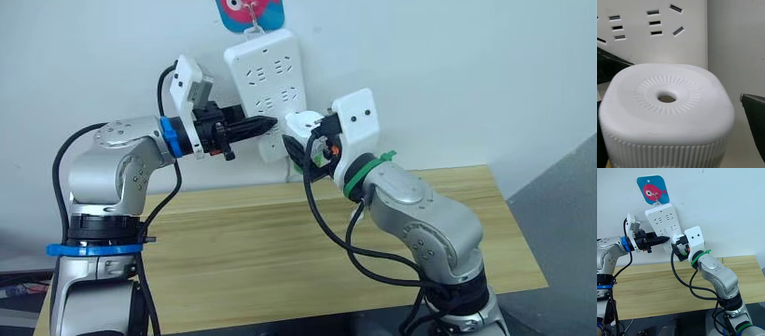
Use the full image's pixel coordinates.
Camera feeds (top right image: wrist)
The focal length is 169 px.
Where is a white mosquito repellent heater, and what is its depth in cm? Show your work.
Location: (667, 117)
Edges: (600, 125), (733, 125)
Apparent size = 733 - 600 = 133 px
True size ~ 5.1 cm
Distance = focal length * true size / apparent size = 169 * 5.1 / 133 = 6.5 cm
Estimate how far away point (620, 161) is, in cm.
6.6
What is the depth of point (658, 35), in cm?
10.9
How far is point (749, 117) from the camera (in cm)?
9.0
